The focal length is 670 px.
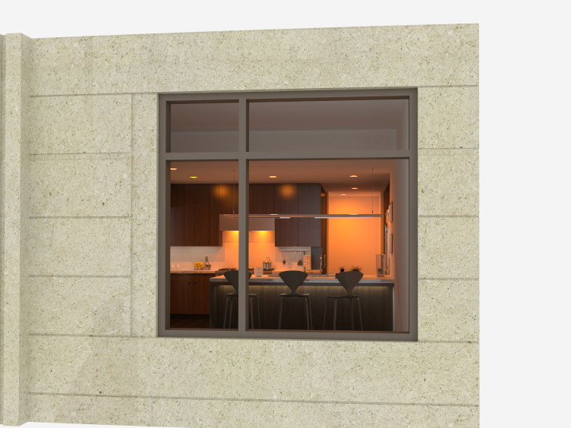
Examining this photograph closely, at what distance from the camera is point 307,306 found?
973 cm

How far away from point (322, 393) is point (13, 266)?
2973 mm

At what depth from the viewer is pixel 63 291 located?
6.16 meters

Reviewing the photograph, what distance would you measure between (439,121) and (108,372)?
367 cm

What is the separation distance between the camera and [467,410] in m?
5.63

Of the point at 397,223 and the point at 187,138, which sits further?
the point at 187,138

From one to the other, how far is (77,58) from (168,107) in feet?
3.06

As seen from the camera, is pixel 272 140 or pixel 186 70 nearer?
pixel 186 70

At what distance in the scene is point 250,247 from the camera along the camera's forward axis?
522 inches

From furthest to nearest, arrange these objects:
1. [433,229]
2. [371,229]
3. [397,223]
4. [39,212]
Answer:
[371,229] → [397,223] → [39,212] → [433,229]

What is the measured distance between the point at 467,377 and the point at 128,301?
120 inches

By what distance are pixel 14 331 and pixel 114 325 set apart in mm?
880

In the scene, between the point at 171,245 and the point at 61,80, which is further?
the point at 171,245

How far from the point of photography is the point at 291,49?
5945mm

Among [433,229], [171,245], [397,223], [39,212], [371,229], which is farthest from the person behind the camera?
[371,229]

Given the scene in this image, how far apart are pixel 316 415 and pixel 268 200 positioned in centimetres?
746

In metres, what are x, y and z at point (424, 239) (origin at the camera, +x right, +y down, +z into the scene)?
(1.19, 0.22, 5.73)

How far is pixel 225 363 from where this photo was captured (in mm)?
5906

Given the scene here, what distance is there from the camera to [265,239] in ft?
43.4

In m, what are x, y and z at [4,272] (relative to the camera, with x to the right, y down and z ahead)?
(-2.51, 0.53, 6.09)

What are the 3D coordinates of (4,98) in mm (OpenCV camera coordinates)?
(-2546, -1047, 6202)

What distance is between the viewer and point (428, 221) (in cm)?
574

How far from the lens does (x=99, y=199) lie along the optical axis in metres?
6.14
